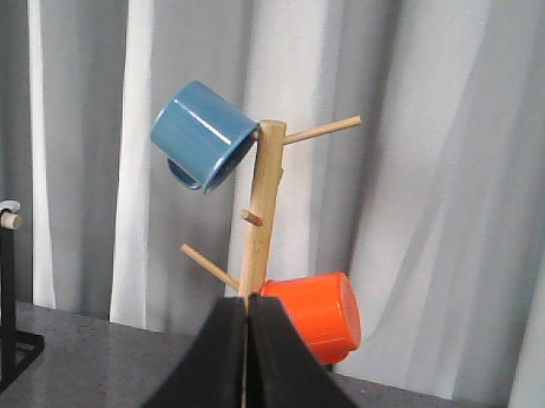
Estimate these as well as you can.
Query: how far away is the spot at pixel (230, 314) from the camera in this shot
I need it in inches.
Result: 4.0 inches
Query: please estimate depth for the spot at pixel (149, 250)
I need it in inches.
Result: 25.5 inches
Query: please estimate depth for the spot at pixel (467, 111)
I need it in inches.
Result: 20.7 inches
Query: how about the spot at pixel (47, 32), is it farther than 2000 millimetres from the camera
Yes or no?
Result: no
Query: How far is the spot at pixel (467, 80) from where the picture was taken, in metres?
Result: 0.516 metres
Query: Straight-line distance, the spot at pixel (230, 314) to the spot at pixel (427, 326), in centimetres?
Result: 54.0 centimetres
